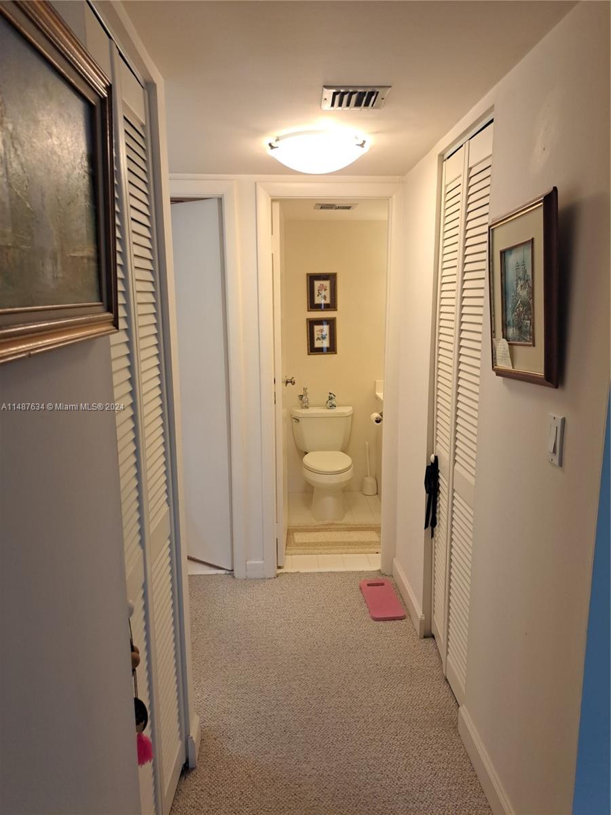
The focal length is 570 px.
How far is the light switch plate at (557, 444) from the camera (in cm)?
132.1
